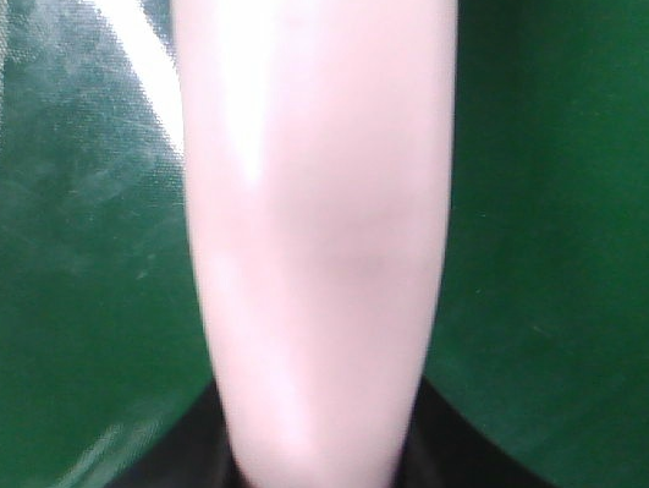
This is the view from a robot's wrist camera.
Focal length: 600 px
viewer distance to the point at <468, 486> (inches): 3
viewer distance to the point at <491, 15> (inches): 7
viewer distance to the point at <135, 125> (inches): 8
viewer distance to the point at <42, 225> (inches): 8
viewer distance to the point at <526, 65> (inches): 7
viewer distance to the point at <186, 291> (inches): 8
